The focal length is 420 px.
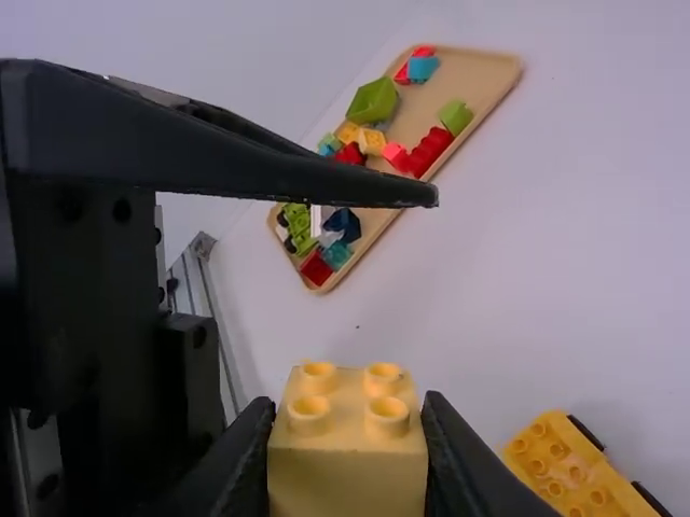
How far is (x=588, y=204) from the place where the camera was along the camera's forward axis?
0.356 m

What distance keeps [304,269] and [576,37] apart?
41.0cm

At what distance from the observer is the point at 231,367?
58.1 cm

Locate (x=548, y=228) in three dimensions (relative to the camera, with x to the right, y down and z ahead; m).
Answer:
(0.177, -0.030, 0.369)

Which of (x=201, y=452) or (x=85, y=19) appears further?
(x=85, y=19)

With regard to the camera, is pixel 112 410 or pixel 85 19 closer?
pixel 112 410

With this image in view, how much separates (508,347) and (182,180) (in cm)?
31.9

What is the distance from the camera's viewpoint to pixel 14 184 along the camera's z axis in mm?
79

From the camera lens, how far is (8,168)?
78 mm

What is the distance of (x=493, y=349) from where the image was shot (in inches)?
13.76

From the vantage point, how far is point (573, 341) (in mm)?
311

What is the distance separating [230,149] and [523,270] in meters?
0.336

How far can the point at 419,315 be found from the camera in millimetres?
417

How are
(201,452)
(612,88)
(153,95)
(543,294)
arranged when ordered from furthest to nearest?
(612,88) → (543,294) → (201,452) → (153,95)

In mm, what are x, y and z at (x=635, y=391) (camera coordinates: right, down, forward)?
(187, 83, 271)

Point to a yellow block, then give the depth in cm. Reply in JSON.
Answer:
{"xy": [347, 431], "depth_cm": 8.6}

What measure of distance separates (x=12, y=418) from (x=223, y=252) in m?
0.723

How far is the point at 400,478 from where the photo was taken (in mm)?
82
